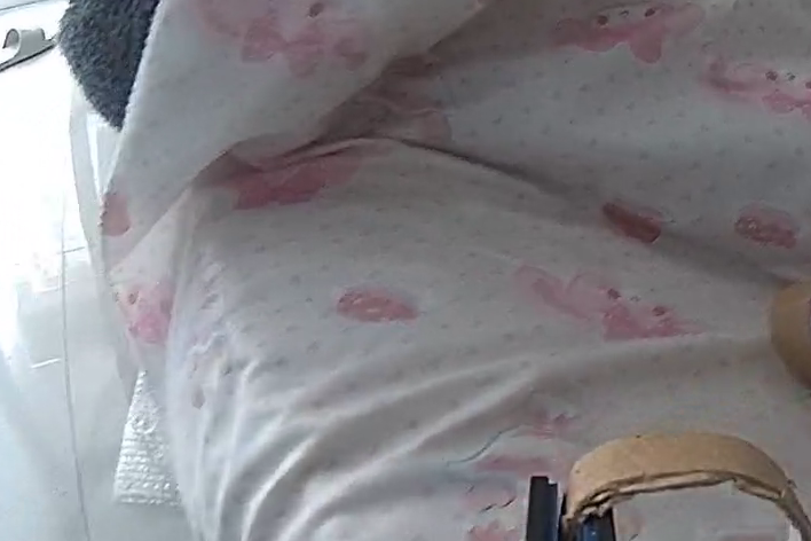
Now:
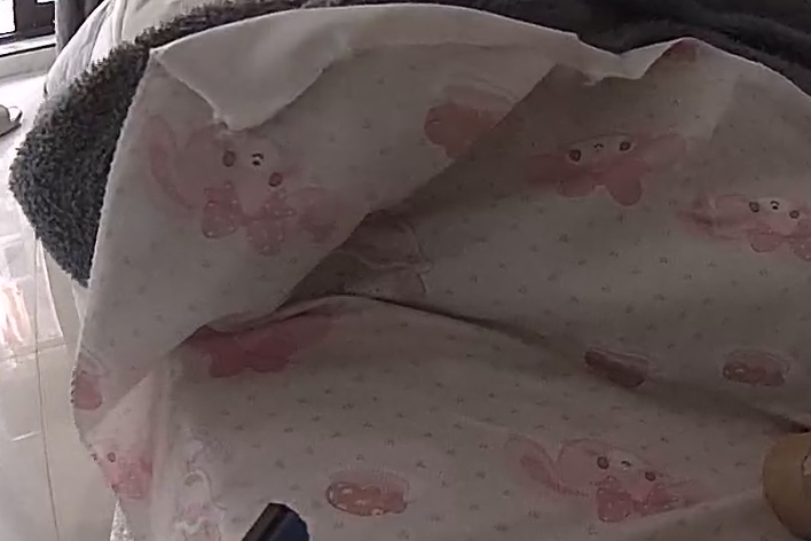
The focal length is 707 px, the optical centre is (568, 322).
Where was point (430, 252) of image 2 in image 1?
[457, 98]
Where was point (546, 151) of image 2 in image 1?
[573, 9]
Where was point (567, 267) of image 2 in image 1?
[587, 115]
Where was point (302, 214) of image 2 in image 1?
[338, 43]
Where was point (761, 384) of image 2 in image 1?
[772, 243]
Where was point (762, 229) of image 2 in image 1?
[777, 95]
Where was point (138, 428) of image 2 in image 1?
[161, 268]
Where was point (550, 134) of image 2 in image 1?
out of view
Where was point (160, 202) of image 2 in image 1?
[205, 30]
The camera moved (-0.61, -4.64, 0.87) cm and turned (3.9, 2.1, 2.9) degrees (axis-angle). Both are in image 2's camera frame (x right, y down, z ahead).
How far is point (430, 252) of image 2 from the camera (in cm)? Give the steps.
Match in image 1: (457, 98)
Lens distortion: too large to triangulate
Estimated depth ≈ 29.5 cm
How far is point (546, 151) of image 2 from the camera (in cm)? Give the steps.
Match in image 1: (573, 9)
Lens distortion: too large to triangulate
Estimated depth ≈ 29.3 cm
